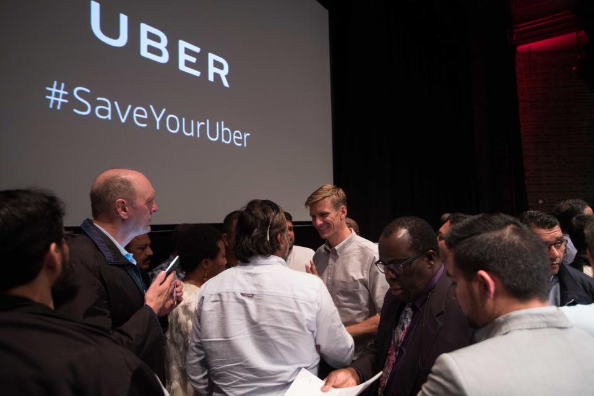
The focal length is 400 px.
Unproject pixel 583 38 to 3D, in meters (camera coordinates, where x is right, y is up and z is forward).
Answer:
(5.33, 2.96, 7.45)

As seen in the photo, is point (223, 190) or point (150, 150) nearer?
point (150, 150)

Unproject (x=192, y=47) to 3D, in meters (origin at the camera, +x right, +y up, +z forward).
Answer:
(-0.92, 1.31, 3.50)

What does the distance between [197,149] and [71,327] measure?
271cm

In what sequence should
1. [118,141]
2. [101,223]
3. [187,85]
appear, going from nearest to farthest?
[101,223] < [118,141] < [187,85]

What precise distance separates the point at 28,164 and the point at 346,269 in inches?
79.5

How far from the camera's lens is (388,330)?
1.68 m

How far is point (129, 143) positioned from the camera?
2980 mm

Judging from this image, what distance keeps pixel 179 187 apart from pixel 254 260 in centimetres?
189

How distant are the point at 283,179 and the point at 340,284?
2.12m

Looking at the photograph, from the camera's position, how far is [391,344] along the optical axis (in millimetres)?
1632

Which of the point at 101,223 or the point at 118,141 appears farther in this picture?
the point at 118,141

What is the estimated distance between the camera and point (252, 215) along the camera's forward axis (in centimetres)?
173

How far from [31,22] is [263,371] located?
2411 mm

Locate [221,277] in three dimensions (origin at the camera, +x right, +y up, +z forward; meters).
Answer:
(-0.31, -0.33, 1.68)

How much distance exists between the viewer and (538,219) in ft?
8.14

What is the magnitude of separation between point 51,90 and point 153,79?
816 millimetres

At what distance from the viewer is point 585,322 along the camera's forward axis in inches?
49.4

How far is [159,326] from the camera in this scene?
1.68m

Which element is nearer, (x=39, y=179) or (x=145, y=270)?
(x=39, y=179)

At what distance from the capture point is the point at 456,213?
277 cm

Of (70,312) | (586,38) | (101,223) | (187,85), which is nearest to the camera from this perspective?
(70,312)

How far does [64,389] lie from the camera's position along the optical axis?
830 mm
